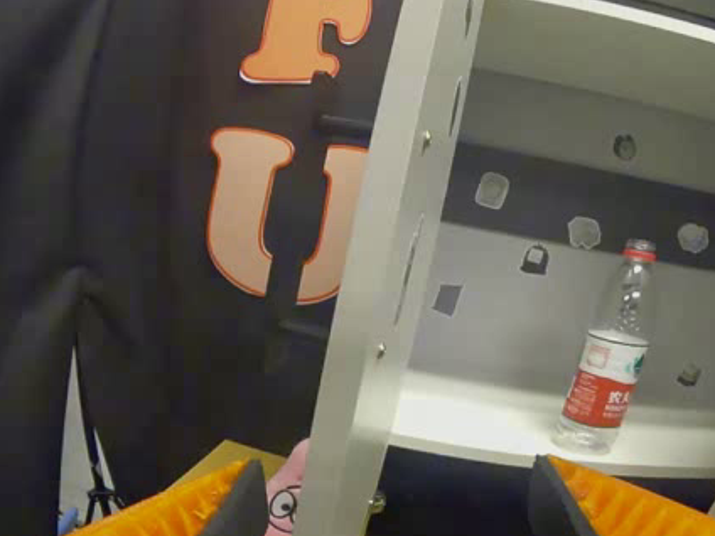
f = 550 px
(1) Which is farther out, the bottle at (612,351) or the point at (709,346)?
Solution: the point at (709,346)
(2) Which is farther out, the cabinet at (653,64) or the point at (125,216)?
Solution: the point at (125,216)
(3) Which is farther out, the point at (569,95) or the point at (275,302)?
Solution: the point at (275,302)
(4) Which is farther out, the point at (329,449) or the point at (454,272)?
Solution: the point at (454,272)
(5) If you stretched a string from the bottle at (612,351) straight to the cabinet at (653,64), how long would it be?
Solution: approximately 354 mm
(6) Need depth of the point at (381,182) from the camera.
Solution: approximately 182 mm
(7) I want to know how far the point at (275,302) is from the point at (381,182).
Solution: approximately 767 mm
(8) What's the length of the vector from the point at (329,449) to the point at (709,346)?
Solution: approximately 688 mm
